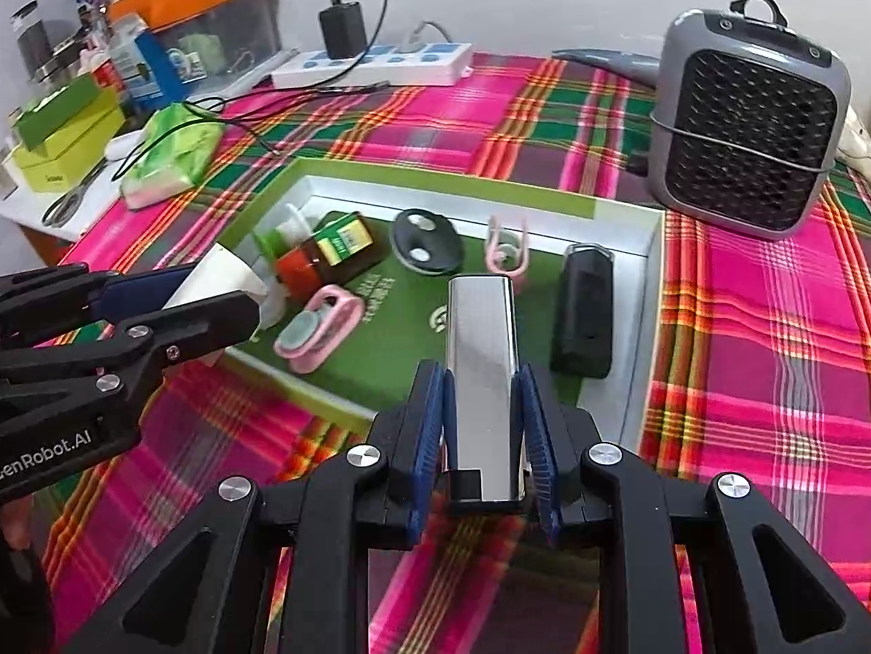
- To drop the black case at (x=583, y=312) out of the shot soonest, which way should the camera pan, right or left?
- Left
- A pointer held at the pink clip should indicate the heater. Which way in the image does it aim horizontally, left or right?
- Right
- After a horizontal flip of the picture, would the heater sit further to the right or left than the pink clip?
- Left
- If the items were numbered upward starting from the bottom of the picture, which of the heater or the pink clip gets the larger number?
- The heater
